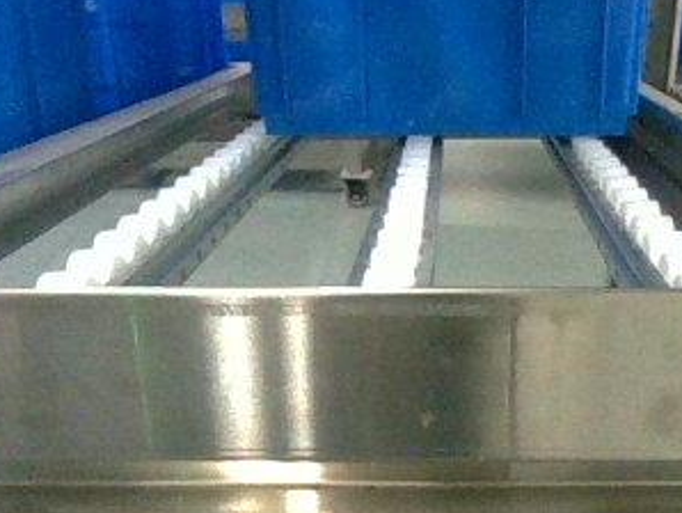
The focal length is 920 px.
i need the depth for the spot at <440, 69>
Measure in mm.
784 mm
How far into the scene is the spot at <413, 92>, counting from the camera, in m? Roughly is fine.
0.80 m
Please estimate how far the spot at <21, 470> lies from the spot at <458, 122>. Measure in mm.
520 mm
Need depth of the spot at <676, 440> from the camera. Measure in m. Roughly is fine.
0.32 m
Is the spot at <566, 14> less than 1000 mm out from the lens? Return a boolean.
true
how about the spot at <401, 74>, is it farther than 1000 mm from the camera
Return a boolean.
false
